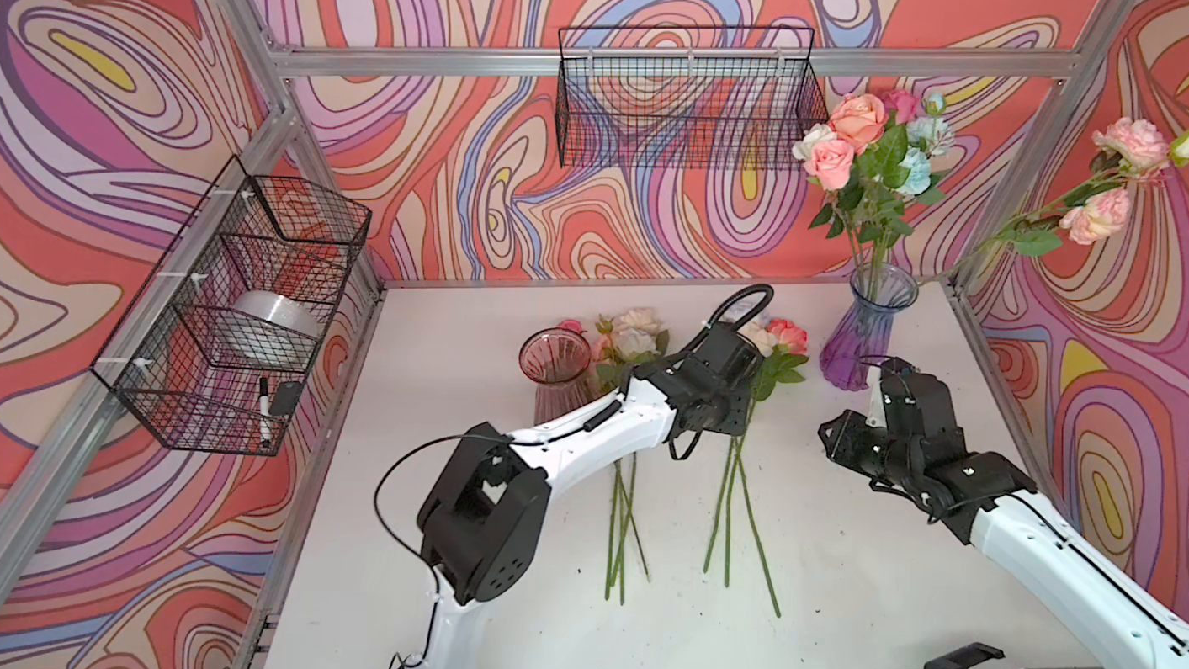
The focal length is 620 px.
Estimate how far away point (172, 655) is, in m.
0.728
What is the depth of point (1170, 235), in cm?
78.2
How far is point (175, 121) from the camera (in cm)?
75.0
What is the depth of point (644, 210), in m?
1.157
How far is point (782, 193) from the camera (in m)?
1.133
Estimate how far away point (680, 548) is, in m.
0.897
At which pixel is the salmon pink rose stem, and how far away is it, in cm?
(858, 119), 77.9 cm
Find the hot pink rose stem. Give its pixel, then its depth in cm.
(904, 106), 88.5 cm
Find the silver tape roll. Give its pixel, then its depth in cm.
(263, 313), 74.7 cm
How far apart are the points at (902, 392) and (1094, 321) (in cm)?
50.2
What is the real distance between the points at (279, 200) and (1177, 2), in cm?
127.1
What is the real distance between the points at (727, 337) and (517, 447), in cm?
28.5
